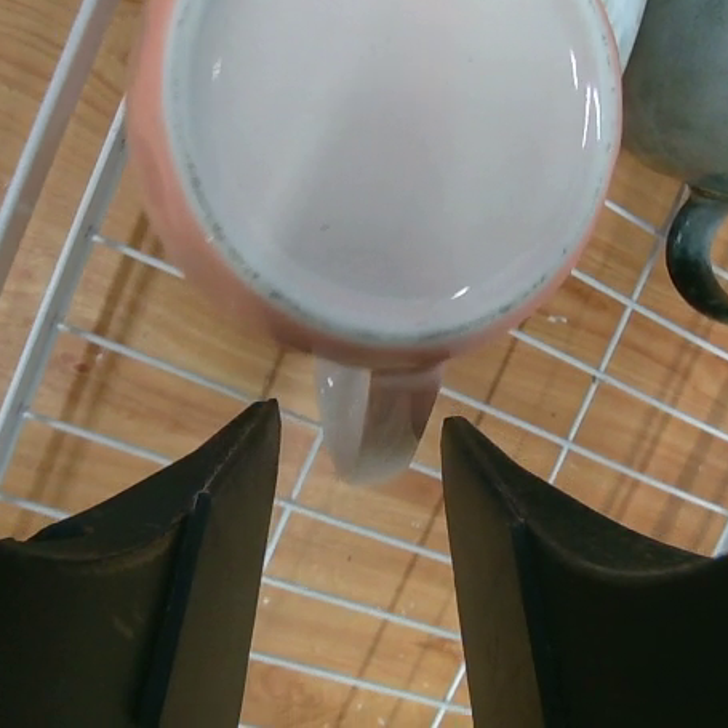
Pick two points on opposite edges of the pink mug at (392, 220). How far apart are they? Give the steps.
True span ≈ 7.3 cm
Endpoints: (152, 220), (596, 220)
Apparent span = 596 - 152 = 444 px
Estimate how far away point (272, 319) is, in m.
0.097
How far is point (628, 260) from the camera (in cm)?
26.2
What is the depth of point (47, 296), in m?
0.206
